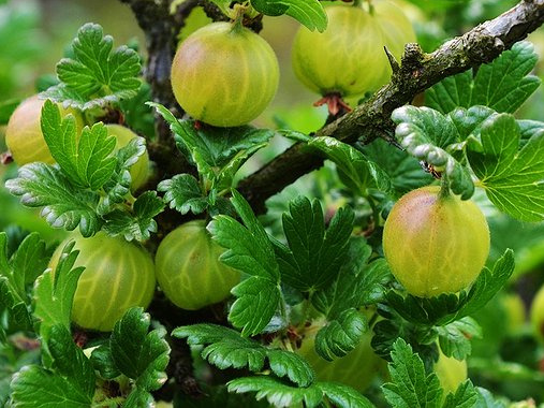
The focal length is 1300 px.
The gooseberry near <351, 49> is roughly 0.7 in across.
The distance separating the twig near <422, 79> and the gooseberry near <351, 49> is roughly 1.0 in.
